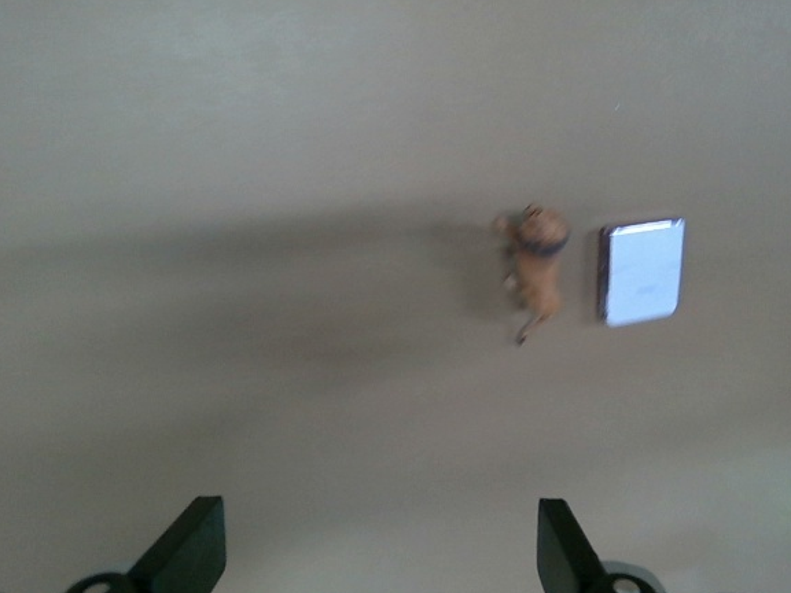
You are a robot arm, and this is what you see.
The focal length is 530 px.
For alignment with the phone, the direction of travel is right.
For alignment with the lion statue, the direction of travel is right.
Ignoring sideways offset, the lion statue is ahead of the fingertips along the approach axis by 10 inches.
